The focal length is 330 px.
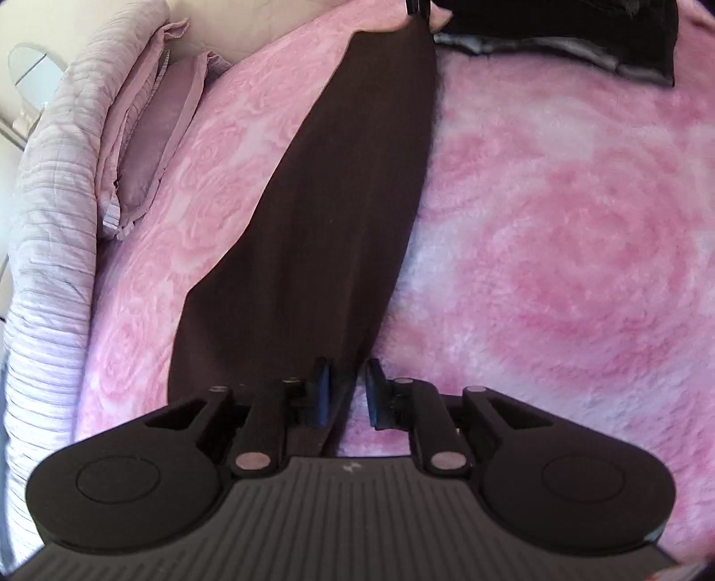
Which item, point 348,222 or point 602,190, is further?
point 348,222

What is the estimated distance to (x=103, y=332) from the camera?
0.336 m

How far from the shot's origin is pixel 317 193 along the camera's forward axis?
0.683 feet

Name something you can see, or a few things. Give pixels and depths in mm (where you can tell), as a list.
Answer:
- striped quilt (48,233)
- black garment (558,35)
- fluffy pink blanket (558,250): 125 mm
- long dark brown garment (339,214): 192 mm

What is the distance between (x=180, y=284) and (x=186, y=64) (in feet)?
1.786

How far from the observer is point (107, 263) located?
16.51 inches

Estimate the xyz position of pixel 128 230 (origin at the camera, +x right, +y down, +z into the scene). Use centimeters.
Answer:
(-33.8, -8.8, 41.5)

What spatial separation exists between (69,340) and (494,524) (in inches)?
18.87

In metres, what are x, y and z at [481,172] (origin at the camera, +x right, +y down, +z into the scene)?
(0.069, -0.063, 0.162)

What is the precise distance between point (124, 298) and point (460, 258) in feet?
1.225

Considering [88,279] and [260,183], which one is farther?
[88,279]

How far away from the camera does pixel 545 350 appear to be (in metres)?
0.112

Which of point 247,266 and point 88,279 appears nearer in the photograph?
point 247,266

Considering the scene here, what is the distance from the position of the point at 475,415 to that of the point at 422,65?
0.236m

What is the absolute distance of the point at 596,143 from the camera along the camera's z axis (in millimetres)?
131

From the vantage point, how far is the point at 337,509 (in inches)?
1.93

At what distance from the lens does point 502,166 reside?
157 mm

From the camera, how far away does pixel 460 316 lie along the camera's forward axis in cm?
13.8
